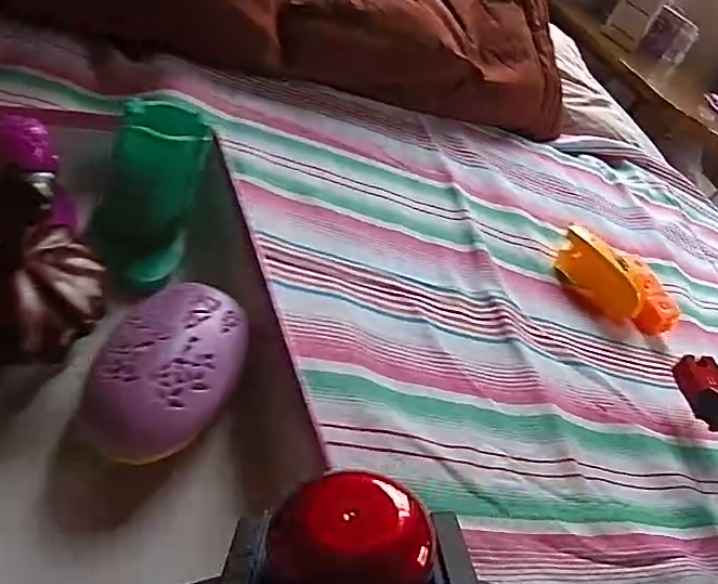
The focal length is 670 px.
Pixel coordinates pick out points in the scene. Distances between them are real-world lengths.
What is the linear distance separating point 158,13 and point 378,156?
0.555 feet

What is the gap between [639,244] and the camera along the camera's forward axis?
526 mm

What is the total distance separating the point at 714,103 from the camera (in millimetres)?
1225

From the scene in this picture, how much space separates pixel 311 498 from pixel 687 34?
1679 mm

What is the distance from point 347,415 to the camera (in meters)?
0.250

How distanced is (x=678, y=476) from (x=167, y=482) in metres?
0.270

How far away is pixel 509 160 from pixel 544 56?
14.6cm

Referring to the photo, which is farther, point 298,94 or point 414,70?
point 414,70

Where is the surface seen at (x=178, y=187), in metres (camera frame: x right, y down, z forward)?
(-0.069, -0.041, 0.249)

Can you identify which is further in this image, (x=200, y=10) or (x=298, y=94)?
(x=298, y=94)

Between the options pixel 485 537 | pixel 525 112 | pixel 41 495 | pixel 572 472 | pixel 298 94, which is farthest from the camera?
pixel 525 112

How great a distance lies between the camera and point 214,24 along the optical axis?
1.286ft

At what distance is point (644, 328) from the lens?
0.426 metres

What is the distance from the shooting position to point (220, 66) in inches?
16.34

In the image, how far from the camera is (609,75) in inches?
43.48

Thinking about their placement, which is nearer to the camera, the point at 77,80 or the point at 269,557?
the point at 269,557

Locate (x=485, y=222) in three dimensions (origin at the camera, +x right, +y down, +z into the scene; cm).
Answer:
(8.2, -4.6, 42.8)

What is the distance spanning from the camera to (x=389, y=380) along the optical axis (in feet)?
0.912

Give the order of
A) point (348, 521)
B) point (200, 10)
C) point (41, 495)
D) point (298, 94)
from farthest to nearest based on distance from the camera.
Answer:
point (298, 94), point (200, 10), point (41, 495), point (348, 521)

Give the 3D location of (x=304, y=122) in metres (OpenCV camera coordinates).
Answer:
(-0.034, -0.107, 0.412)

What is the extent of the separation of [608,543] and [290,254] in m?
0.194

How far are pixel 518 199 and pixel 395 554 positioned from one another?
410 millimetres

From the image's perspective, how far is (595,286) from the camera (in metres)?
0.417
